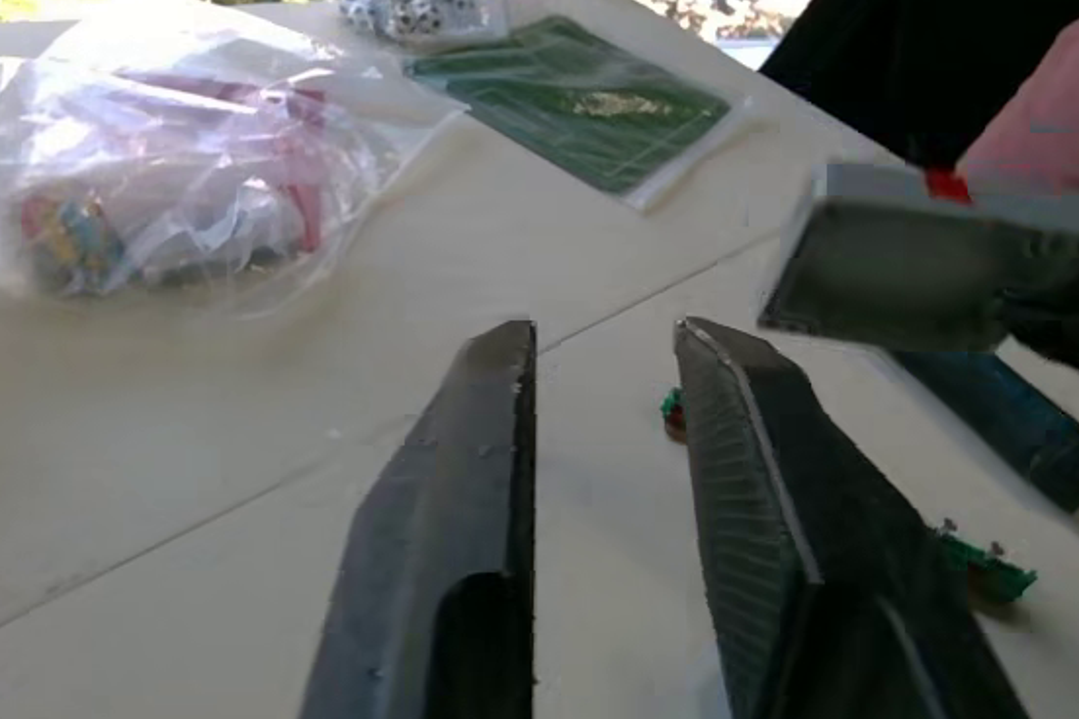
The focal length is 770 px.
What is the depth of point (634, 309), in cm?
41.8
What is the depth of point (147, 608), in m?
0.24
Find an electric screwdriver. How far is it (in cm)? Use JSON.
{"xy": [1009, 421], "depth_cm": 39.5}
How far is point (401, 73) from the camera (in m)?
0.52
